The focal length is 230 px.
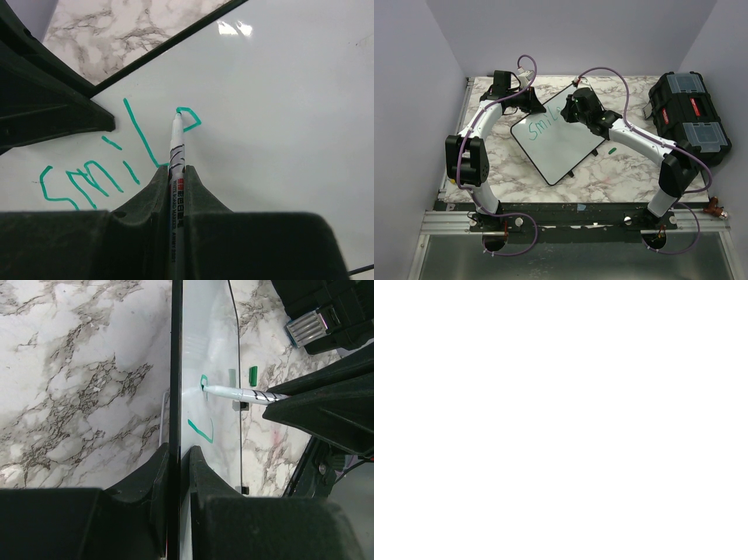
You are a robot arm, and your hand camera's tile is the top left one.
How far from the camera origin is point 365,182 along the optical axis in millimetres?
195

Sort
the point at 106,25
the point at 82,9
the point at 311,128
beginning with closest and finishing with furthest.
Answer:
the point at 311,128 → the point at 106,25 → the point at 82,9

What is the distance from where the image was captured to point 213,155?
0.187 meters

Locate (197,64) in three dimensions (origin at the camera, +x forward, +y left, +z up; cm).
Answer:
(15.7, -0.6, 5.2)

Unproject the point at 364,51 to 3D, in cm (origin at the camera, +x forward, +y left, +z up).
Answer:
(15.6, -12.1, 6.2)

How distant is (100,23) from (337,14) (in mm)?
444

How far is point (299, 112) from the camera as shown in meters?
0.172

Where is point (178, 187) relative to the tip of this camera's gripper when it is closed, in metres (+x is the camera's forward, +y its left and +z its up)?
(-0.028, -0.001, -0.005)

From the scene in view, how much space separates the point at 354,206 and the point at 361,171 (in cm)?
3.8

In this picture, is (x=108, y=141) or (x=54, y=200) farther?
(x=54, y=200)

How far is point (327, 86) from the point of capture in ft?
0.540

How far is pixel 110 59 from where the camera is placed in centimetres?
43.7

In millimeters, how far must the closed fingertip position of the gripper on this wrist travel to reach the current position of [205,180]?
54

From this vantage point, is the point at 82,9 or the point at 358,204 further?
the point at 82,9

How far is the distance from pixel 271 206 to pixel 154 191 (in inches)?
5.69

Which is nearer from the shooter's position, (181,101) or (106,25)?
(181,101)

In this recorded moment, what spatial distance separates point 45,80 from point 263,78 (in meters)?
0.146

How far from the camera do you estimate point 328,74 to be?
162mm

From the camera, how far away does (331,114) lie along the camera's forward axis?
0.566 feet

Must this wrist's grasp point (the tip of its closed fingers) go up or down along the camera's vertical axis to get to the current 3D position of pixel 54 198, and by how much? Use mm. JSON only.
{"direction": "down", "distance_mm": 33}

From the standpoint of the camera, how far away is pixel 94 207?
8.43 inches

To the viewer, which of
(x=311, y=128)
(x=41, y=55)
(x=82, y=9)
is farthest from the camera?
(x=82, y=9)

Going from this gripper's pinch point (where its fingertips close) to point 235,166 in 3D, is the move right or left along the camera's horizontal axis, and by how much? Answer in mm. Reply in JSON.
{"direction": "right", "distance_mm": 45}

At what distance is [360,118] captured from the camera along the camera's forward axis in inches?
6.83

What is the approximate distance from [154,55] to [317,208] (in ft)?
0.628

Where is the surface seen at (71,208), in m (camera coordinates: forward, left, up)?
(0.215, 0.111, -0.063)

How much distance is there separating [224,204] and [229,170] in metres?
0.036
